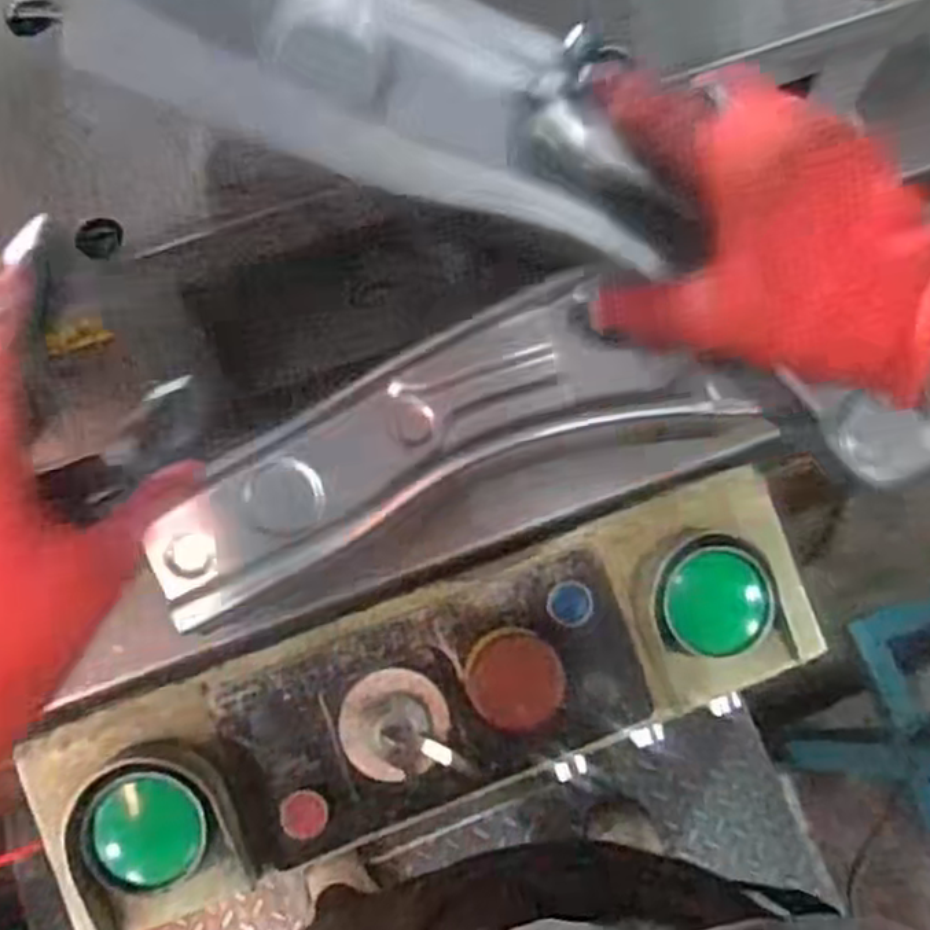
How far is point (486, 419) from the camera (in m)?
0.521
